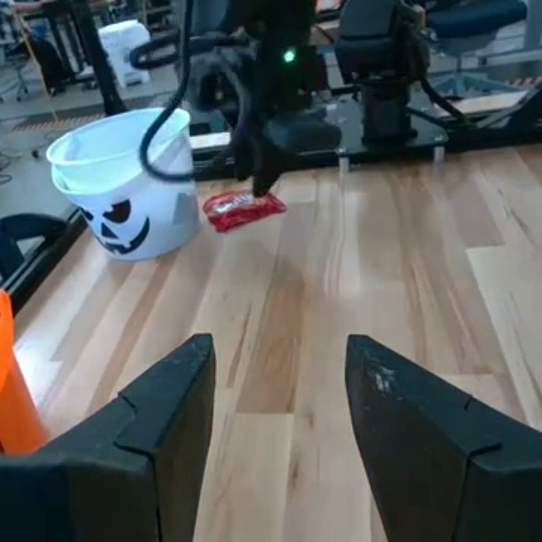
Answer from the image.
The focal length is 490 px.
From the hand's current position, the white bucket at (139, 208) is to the left.
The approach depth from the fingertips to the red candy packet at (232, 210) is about 43.2 centimeters.
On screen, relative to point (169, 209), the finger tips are lower.
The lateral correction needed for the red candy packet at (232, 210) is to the left.
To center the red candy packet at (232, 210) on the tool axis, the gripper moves 2.1 centimeters left and 6.0 centimeters down.
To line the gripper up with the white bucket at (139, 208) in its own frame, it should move 10.8 centimeters left and 4.3 centimeters down.
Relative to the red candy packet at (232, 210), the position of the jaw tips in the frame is lower.
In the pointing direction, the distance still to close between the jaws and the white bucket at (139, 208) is 35.8 centimeters.
